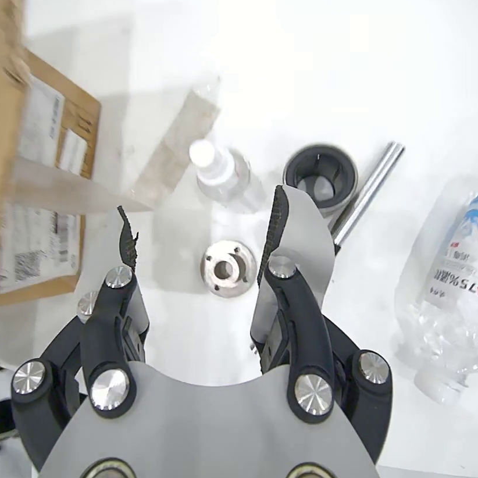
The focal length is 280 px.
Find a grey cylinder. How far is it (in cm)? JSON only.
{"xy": [323, 175], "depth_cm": 22.0}
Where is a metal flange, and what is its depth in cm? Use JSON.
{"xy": [228, 266], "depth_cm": 27.9}
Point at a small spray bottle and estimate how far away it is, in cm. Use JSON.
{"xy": [221, 173], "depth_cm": 17.0}
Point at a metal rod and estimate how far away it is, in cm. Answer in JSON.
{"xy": [368, 193], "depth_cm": 23.9}
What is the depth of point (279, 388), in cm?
6.1
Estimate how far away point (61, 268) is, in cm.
30.2
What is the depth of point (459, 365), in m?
0.178
